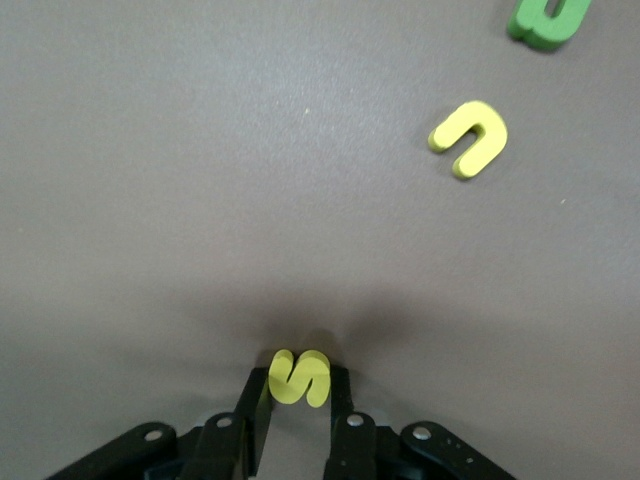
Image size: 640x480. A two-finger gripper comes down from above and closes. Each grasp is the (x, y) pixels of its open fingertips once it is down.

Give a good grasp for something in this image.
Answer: [[423, 181], [512, 96]]

